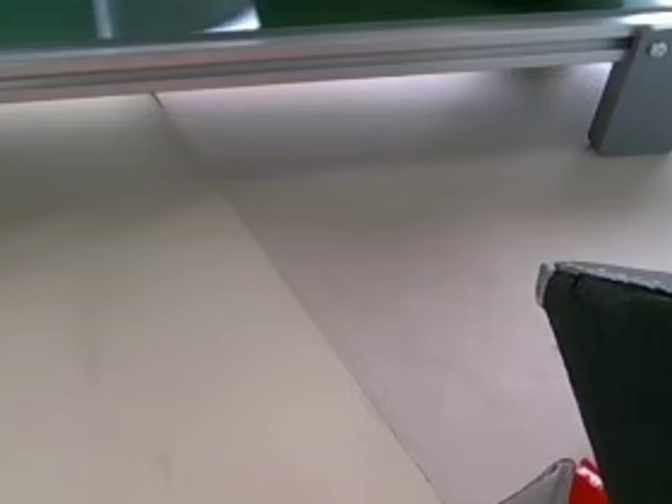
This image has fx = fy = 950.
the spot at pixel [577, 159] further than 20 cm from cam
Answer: Yes.
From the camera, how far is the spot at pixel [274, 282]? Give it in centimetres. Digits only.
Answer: 37.8
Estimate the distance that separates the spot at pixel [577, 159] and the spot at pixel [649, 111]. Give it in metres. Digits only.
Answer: 0.037
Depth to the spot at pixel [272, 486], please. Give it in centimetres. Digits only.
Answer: 30.8
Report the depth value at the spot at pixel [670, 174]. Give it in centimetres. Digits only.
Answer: 46.2
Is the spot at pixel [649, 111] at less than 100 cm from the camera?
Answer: Yes.
